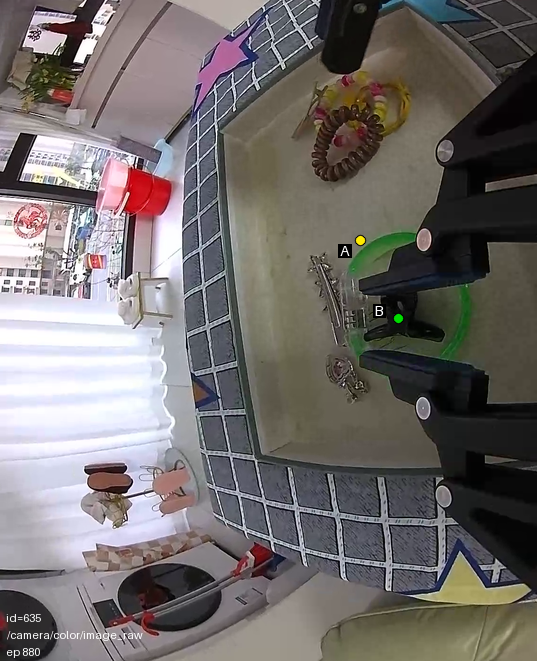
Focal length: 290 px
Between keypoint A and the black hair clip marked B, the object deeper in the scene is keypoint A.
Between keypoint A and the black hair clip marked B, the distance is 2.3 inches.
